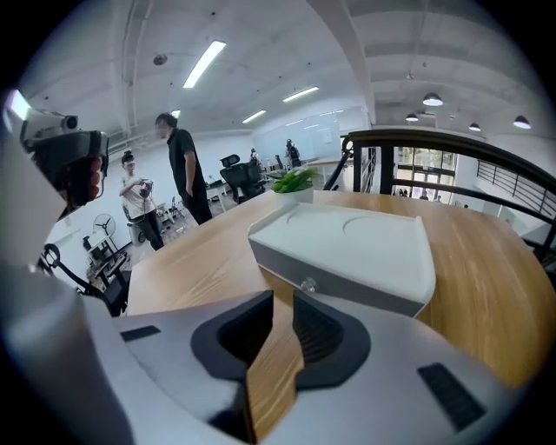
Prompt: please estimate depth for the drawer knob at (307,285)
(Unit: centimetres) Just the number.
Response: 15.6

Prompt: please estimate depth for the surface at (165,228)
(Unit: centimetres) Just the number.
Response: 337.8

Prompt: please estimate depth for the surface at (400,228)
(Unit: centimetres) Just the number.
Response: 14.7

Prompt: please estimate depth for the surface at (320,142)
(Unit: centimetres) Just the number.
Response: 410.9

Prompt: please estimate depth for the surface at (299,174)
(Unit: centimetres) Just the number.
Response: 29.6

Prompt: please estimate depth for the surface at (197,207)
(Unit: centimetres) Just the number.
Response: 117.6

